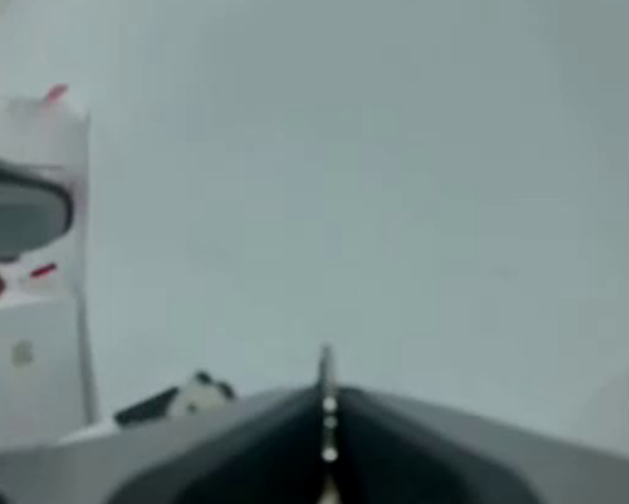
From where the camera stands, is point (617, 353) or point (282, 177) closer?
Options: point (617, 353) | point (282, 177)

point (617, 353)

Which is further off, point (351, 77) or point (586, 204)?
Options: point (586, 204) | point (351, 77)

point (351, 77)

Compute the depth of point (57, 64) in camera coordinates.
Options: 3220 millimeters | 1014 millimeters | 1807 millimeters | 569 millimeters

1014 millimeters

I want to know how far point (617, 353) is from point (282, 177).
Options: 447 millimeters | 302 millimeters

447 millimeters

